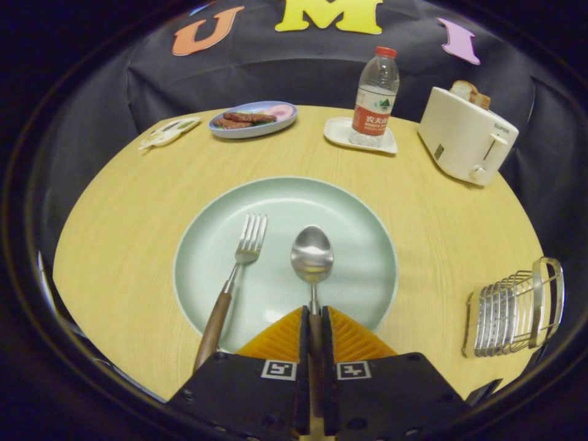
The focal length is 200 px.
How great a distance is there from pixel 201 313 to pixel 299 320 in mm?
92

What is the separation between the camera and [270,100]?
551 millimetres

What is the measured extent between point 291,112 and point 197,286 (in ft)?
1.42

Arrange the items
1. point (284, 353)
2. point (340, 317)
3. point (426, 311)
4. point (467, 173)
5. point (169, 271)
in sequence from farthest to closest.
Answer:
point (467, 173) > point (169, 271) > point (426, 311) > point (340, 317) > point (284, 353)

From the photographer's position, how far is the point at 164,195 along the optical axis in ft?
0.84

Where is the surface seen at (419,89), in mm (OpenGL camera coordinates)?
(378, 497, -391)

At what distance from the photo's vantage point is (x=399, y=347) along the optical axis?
120 millimetres

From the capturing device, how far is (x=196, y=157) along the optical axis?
1.035 ft

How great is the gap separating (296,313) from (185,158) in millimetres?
354

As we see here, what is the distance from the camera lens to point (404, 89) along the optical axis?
411mm

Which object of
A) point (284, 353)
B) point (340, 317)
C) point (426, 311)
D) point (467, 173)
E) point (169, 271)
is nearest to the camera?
point (284, 353)

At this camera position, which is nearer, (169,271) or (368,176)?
(169,271)

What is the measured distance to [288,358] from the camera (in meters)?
0.07

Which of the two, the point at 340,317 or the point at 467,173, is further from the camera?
the point at 467,173

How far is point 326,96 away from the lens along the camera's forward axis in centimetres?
51.0

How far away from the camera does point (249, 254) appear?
0.18 meters

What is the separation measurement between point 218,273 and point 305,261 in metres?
0.09

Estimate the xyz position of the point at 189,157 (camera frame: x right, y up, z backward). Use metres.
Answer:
(-0.203, 0.137, -0.320)

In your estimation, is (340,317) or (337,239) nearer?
(340,317)

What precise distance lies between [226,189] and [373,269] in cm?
21.2

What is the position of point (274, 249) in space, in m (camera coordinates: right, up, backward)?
(-0.020, -0.032, -0.190)

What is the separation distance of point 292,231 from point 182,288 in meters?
0.13

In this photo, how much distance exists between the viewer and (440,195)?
23.8 centimetres
